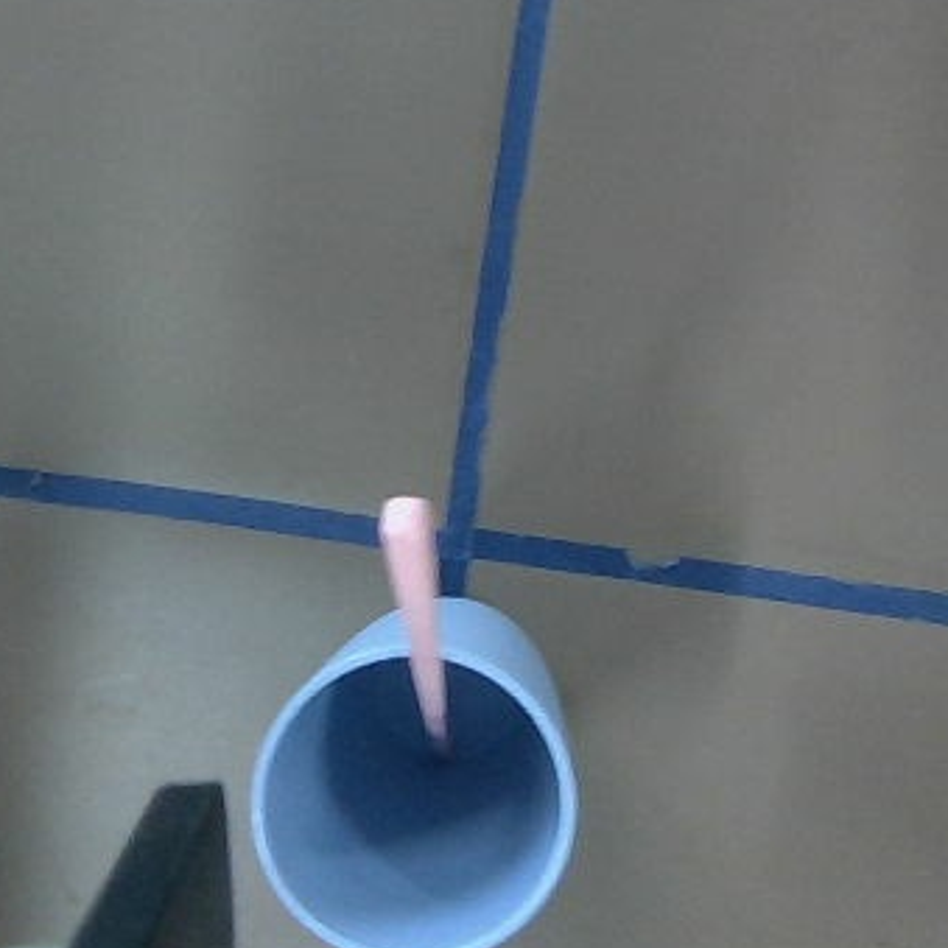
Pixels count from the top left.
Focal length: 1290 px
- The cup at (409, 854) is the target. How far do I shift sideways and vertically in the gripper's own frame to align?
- left 1.6 in / down 4.3 in
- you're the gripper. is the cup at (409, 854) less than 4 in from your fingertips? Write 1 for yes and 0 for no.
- 0
